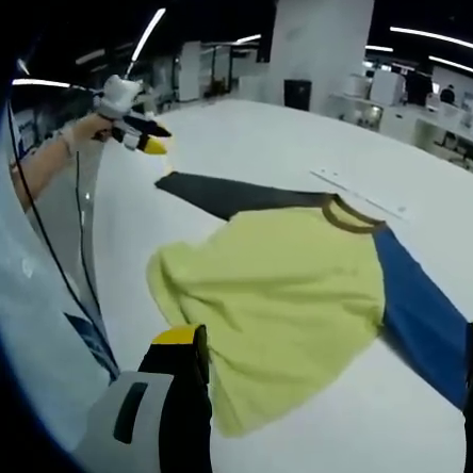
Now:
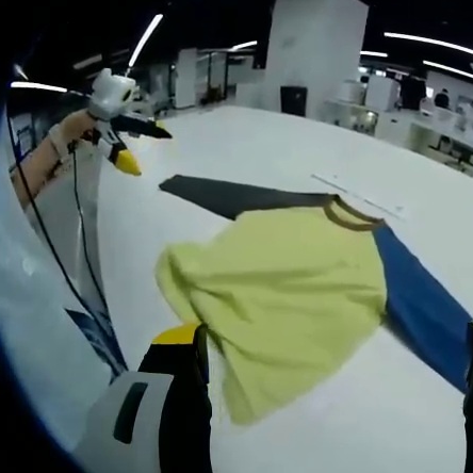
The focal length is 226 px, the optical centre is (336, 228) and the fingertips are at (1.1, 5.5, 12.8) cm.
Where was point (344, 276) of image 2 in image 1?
[340, 284]
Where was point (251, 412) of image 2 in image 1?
[240, 425]
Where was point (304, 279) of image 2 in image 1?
[298, 287]
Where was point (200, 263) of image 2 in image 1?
[191, 269]
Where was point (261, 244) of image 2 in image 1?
[255, 247]
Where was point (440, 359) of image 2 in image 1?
[437, 374]
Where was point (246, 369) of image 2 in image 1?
[234, 381]
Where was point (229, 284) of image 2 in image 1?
[220, 291]
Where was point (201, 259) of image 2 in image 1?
[192, 264]
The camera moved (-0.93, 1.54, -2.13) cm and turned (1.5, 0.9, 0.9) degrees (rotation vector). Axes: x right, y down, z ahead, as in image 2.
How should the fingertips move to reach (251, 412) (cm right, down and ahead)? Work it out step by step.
Same point in image 1: (240, 425)
Lens distortion: too large to triangulate
Depth by eye: about 16.3 cm
Right of the camera: about -8.7 cm
Down from the camera: about 19.1 cm
From the fingertips = (right, down, depth) - fingertips = (-8.7, 19.1, 16.3) - (1.1, 5.5, 12.8) = (-9.8, 13.6, 3.5) cm
Between the fingers? no
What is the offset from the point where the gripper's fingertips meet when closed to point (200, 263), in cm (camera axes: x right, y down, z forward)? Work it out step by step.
Same point in image 1: (191, 269)
Lens distortion: too large to triangulate
Depth by eye: about 28.3 cm
Right of the camera: about -19.6 cm
Down from the camera: about 5.2 cm
From the fingertips = (right, down, depth) - fingertips = (-19.6, 5.2, 28.3) - (1.1, 5.5, 12.8) = (-20.7, -0.3, 15.5) cm
Between the fingers? no
